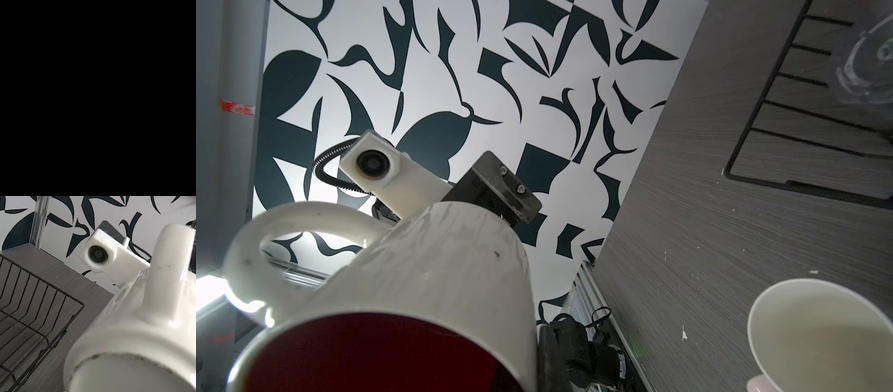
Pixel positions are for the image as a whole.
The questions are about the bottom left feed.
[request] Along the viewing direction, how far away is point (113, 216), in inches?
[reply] about 29.9 in
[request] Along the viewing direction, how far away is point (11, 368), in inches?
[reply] about 18.5 in
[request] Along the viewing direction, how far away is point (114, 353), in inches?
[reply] about 2.9 in
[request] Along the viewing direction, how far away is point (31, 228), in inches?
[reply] about 35.3 in
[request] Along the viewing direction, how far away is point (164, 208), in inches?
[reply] about 26.3 in
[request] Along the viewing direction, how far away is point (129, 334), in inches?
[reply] about 3.0 in
